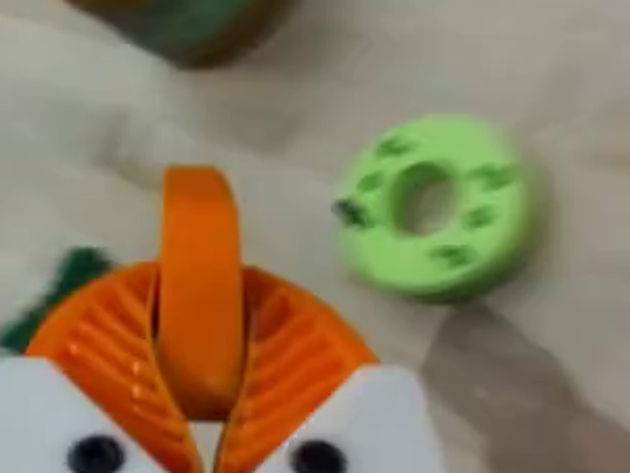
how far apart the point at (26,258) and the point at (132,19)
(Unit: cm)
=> 20.2 cm
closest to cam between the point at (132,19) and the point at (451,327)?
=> The point at (451,327)
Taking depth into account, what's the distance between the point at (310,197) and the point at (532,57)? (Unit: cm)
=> 12.8 cm
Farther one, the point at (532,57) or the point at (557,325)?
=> The point at (532,57)
